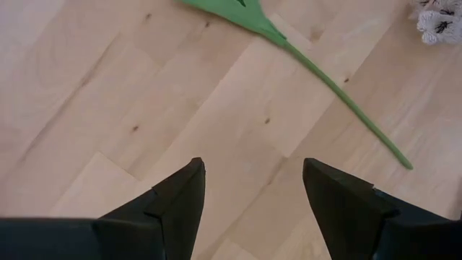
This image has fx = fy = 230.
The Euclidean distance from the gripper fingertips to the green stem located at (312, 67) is 14.5 cm.
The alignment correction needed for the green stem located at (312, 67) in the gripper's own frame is 6.2 cm to the right and 3.9 cm up.
